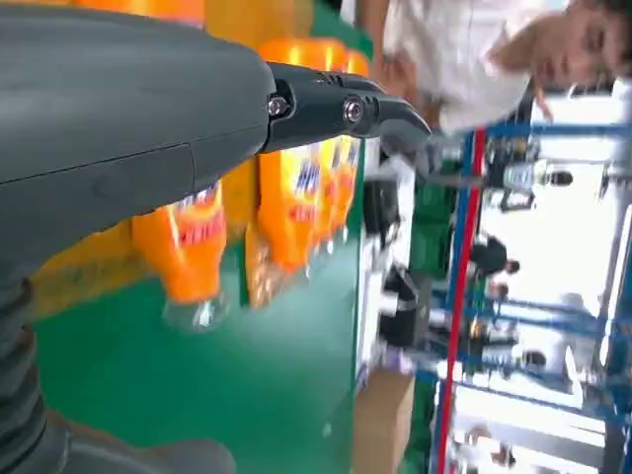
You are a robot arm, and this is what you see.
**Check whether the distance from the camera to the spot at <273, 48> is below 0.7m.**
yes

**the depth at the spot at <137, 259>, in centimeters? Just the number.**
39.1

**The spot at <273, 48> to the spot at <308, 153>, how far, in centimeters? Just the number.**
13.1

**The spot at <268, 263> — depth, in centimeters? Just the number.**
58.2

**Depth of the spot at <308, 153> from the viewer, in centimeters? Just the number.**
51.7

